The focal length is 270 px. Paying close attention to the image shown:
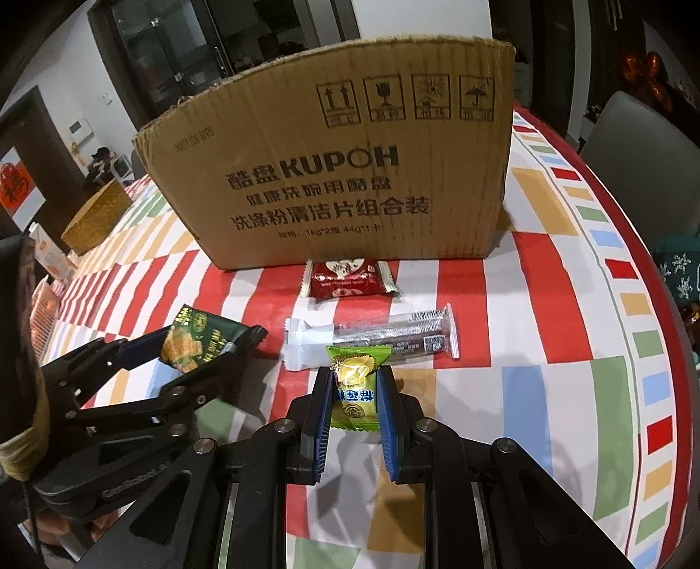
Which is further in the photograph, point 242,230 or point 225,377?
point 242,230

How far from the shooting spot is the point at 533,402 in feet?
0.402

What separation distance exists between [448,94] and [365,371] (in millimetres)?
128

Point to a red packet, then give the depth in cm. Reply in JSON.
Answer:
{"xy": [346, 278], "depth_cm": 17.5}

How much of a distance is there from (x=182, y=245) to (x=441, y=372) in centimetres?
31.4

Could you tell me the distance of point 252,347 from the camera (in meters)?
0.151

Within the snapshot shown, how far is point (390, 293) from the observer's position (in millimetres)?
183

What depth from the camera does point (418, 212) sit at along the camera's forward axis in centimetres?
15.2

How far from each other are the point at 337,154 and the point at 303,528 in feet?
0.668

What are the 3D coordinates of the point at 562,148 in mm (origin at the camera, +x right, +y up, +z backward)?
(305, 224, -257)

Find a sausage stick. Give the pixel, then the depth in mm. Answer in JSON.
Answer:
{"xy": [394, 337], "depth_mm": 149}

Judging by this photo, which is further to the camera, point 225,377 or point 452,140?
point 225,377

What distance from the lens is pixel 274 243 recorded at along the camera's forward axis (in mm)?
189

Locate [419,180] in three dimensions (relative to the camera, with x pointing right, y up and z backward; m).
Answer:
(0.035, 0.065, -0.132)

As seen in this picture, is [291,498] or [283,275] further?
[283,275]

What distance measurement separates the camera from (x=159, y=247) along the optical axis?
0.299 metres

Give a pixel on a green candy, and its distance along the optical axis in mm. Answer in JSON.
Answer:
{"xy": [353, 385], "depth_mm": 110}

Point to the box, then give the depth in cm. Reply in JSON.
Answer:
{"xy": [333, 166], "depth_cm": 13.1}

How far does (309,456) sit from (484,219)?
0.156m

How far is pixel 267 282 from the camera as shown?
212mm

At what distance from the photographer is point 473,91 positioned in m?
0.083
